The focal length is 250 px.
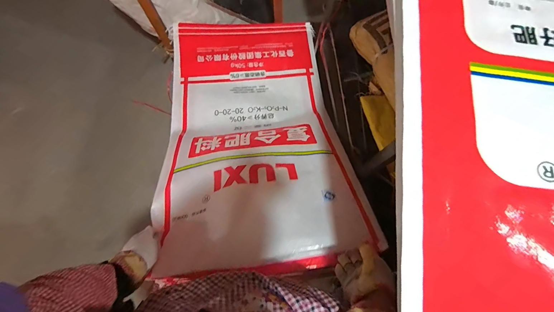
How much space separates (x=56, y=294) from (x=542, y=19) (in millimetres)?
702

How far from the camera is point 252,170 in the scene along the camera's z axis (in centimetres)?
67.7

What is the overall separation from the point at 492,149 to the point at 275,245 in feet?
1.32

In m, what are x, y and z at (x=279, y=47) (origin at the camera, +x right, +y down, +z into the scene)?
(0.011, -0.451, 1.046)

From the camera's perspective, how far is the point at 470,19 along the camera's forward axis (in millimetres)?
321

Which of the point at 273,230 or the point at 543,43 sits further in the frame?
the point at 273,230

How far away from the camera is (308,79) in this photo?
3.287 feet

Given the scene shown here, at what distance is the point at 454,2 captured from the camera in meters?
0.33

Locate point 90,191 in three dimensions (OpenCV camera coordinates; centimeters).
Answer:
(-85.2, 16.3, 114.7)

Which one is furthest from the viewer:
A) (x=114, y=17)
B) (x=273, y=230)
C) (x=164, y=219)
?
(x=114, y=17)

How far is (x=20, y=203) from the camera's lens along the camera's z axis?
1.07 meters

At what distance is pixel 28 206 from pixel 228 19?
46.71 inches

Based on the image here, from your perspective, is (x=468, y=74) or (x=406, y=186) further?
(x=468, y=74)

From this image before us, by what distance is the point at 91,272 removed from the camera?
368 mm

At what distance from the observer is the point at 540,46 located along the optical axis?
316mm

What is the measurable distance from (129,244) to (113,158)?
79.4 centimetres

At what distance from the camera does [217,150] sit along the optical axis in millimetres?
769

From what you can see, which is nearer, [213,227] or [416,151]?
[416,151]

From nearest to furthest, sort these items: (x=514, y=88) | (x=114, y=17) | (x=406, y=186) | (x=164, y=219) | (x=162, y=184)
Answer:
1. (x=406, y=186)
2. (x=514, y=88)
3. (x=164, y=219)
4. (x=162, y=184)
5. (x=114, y=17)

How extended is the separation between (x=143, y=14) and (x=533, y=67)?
1.16 metres

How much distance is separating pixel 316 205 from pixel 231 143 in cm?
33.9

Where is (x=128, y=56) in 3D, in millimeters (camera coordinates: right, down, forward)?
(-743, -497, 1257)

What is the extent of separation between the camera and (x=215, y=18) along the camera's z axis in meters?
1.08
